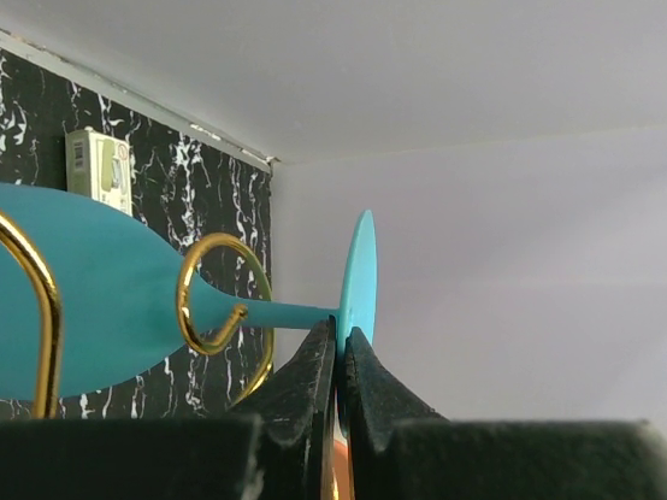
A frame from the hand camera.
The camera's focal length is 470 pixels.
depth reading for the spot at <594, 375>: 70.3 centimeters
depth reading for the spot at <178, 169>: 65.2 centimeters
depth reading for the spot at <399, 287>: 84.1 centimeters
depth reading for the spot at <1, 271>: 14.6 centimeters
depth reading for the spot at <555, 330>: 73.2 centimeters
